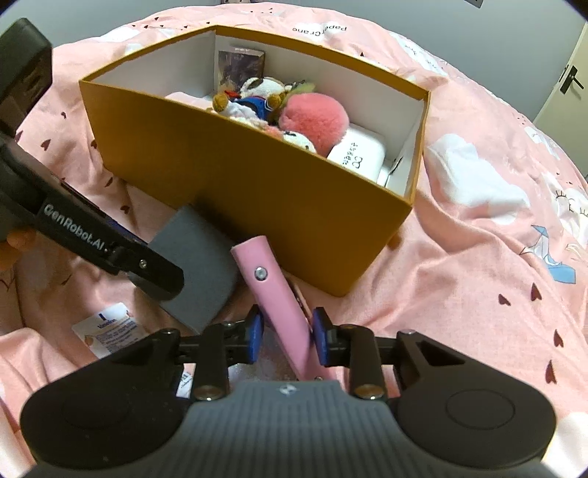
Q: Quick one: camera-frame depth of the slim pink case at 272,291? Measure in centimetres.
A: 12.3
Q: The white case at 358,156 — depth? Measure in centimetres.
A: 28.1
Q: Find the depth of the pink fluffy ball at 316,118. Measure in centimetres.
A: 26.7
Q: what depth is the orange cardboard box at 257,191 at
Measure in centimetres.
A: 17.2
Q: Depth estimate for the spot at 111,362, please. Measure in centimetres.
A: 6.1
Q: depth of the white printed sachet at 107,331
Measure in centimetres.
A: 17.5
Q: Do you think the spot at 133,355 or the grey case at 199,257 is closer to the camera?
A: spot at 133,355
